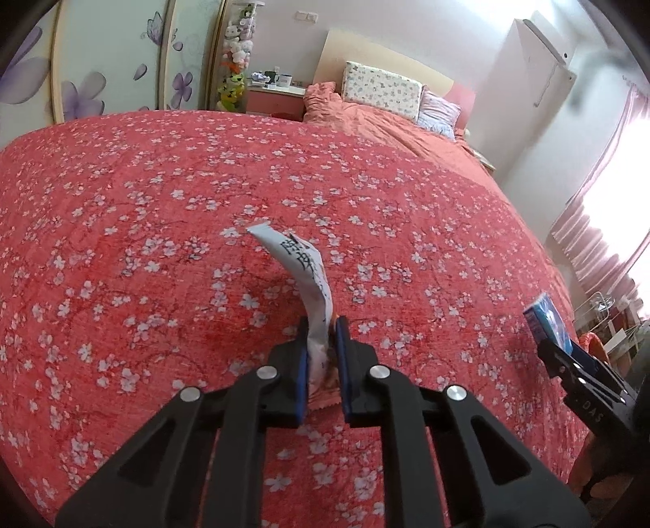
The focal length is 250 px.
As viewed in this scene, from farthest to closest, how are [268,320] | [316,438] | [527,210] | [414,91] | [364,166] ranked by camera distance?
1. [527,210]
2. [414,91]
3. [364,166]
4. [268,320]
5. [316,438]

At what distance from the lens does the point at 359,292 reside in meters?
0.16

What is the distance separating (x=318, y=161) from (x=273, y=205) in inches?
3.97

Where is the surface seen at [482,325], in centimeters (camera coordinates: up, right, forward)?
(-4.9, 13.1, 17.4)

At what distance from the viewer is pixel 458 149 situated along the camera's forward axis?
1594 mm

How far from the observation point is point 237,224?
166 millimetres

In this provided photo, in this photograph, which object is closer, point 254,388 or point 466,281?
point 254,388

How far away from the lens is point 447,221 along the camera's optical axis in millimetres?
259

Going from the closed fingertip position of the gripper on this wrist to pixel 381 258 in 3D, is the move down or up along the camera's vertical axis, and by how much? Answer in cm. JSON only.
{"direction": "up", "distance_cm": 4.1}

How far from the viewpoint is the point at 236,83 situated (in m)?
1.43

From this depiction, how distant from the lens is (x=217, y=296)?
129 mm

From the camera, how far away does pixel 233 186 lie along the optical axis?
0.630ft

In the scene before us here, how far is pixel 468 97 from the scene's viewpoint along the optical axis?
5.349 feet

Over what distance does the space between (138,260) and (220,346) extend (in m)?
0.08

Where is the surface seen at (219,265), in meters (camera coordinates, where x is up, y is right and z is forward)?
(0.001, -0.063, 0.142)

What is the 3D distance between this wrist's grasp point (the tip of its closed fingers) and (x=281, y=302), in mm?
29

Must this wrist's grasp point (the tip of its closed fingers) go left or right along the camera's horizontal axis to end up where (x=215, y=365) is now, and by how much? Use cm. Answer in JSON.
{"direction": "left", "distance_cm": 5.2}

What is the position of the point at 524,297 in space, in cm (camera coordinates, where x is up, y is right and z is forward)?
(-3.7, 23.6, 22.1)

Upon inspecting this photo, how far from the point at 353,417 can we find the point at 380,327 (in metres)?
0.09

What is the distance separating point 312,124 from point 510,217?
1065mm

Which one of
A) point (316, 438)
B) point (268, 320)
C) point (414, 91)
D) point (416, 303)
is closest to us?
point (316, 438)

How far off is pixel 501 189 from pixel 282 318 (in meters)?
3.42

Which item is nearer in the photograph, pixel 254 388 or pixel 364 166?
pixel 254 388

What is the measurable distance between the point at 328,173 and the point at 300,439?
23.0 cm

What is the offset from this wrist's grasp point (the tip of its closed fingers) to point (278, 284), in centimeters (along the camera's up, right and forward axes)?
(2.4, -2.7, 1.5)

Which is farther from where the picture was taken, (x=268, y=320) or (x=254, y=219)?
(x=254, y=219)

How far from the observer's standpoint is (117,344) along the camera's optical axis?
91 millimetres
